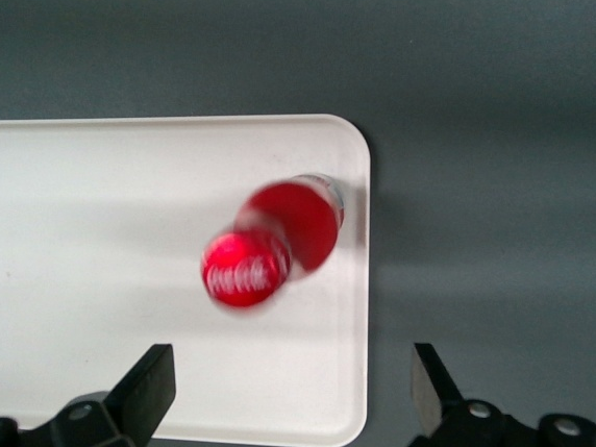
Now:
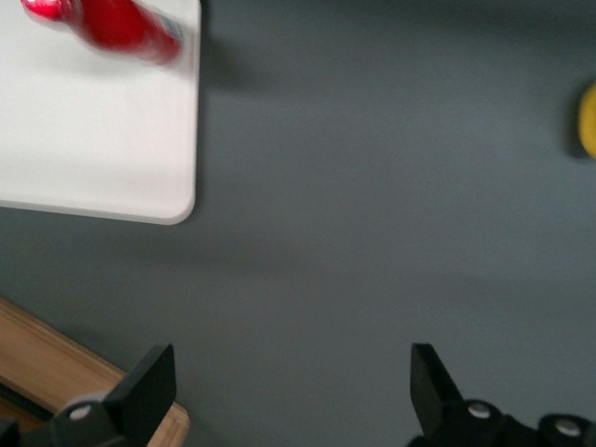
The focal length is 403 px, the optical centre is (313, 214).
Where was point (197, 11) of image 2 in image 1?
[367, 165]
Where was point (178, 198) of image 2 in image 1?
[346, 410]
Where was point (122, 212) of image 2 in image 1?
[268, 432]
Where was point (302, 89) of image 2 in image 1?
[518, 247]
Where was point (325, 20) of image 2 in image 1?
[547, 151]
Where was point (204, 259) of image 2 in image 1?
out of view
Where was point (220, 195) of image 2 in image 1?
[404, 400]
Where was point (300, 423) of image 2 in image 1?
out of view
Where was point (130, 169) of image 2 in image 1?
[278, 375]
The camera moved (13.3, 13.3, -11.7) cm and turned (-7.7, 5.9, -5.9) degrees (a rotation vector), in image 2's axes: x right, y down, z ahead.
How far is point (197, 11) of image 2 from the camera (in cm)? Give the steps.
Same point in image 1: (367, 165)
Lens distortion: small
Corrected for the turn = (367, 165) rotated by (7.7, -5.9, 5.9) degrees = (334, 113)
Shift in x = 334 − 197 = 137 px
Pixels from centre = 334 − 313 = 21 px
Depth = (focal length × move right − pixels from centre × move ahead) ÷ shift = (403 × 13.3 − 21 × (-11.7)) ÷ 137 = (5359.9 − (-245.7)) ÷ 137 = 5605.6 ÷ 137 = 40.9 cm
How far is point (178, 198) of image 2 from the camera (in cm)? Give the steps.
Same point in image 1: (346, 410)
Lens distortion: small
Corrected for the turn = (346, 410) rotated by (7.7, -5.9, 5.9) degrees = (287, 347)
Shift in y = 347 − 198 = 149 px
Pixels from centre = 347 − 214 = 133 px
Depth = (focal length × move down − pixels from centre × move ahead) ÷ shift = (403 × 13.3 − 133 × (-11.7)) ÷ 149 = (5359.9 − (-1556.1)) ÷ 149 = 6916 ÷ 149 = 46.4 cm
